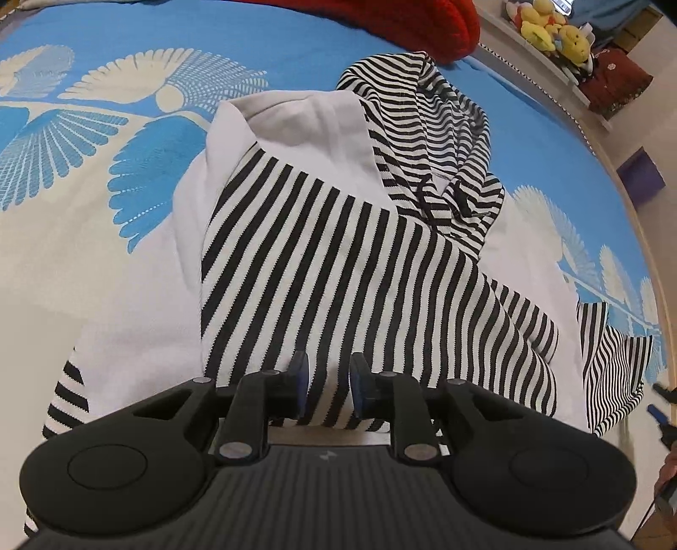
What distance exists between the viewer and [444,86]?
0.42 metres

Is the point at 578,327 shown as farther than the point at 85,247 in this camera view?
Yes

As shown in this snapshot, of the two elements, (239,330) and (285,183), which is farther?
(285,183)

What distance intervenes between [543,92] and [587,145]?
0.27 meters

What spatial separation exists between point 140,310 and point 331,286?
0.456ft

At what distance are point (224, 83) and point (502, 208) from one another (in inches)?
14.86

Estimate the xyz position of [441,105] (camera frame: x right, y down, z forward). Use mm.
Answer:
(169, -277, 416)

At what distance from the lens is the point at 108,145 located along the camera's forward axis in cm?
21.5

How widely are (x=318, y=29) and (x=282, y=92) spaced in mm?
331

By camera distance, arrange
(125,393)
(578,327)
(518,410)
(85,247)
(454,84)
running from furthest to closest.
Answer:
(454,84) → (578,327) → (85,247) → (125,393) → (518,410)

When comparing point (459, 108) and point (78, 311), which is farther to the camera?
point (459, 108)

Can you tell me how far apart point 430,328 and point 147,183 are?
0.868 feet

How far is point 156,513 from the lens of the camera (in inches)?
1.42

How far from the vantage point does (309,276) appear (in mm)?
230

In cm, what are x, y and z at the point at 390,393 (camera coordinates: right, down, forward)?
(1.8, 3.5, 9.3)

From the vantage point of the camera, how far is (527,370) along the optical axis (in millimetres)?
265

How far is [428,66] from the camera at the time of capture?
0.41 meters

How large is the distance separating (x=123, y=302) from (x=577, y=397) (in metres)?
0.49

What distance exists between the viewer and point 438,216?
0.30 meters

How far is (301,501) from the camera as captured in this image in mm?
45

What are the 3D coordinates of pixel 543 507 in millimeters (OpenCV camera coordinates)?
(37, 41, 35)

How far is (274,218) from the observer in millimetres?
239

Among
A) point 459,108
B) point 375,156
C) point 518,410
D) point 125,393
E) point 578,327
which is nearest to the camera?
point 518,410
